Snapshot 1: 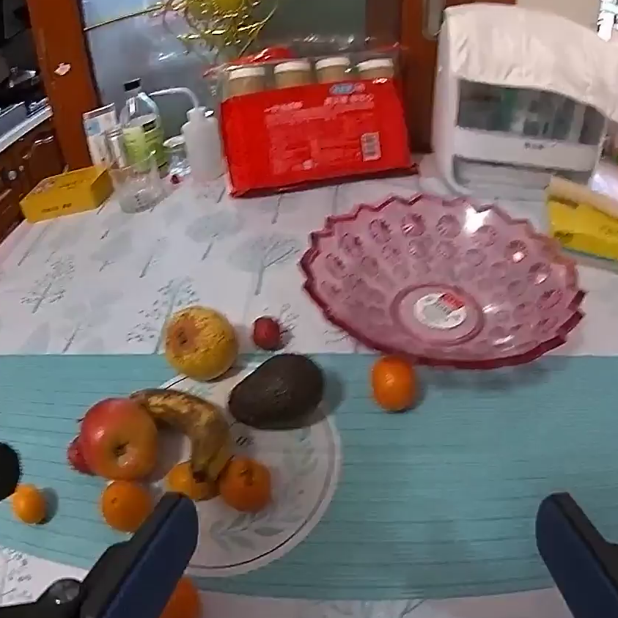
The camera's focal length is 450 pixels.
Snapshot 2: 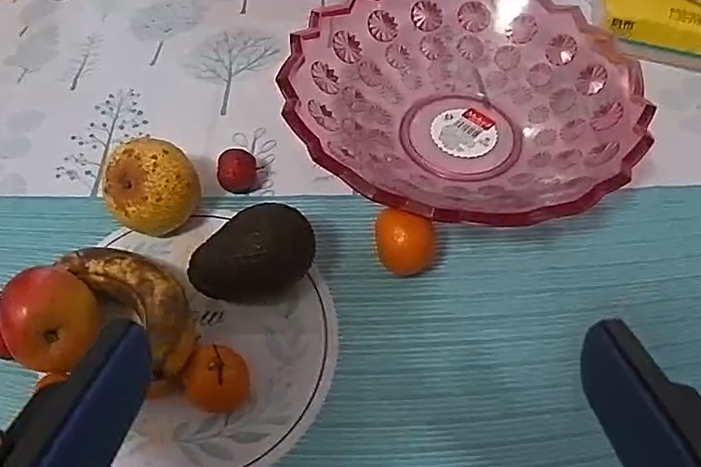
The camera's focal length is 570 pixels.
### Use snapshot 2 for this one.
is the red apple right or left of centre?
left

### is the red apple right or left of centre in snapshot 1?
left

